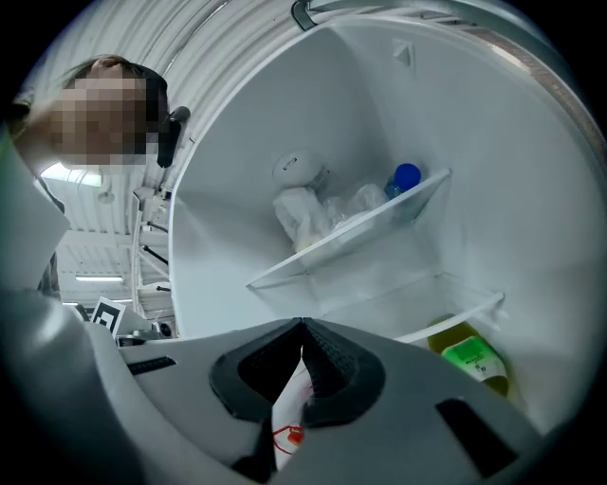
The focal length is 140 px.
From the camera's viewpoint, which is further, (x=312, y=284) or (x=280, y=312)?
(x=312, y=284)

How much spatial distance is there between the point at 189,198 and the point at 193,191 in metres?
0.02

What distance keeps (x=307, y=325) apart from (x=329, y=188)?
0.40m

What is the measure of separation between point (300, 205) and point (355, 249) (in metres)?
0.24

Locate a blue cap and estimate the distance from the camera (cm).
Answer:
(406, 176), 18.3 cm

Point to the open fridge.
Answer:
(504, 161)

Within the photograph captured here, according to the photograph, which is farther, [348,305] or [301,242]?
[348,305]

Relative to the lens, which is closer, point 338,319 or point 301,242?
point 301,242

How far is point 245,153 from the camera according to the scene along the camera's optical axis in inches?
9.40

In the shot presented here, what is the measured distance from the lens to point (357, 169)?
1.218 ft

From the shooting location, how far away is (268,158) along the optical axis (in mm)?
267

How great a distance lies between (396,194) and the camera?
0.21m

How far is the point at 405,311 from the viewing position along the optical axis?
35.3 cm

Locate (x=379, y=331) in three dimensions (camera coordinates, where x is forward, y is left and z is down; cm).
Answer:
(38.5, -24.0, 27.5)

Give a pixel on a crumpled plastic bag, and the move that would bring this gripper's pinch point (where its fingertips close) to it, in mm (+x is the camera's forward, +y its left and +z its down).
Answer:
[313, 213], offset (229, -29, -127)

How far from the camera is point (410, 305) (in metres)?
0.35

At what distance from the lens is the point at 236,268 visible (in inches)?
11.97

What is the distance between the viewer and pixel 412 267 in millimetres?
358

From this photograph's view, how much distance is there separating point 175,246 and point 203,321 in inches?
5.64

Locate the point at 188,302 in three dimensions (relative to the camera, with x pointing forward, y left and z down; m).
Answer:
(0.192, 0.194, 0.097)
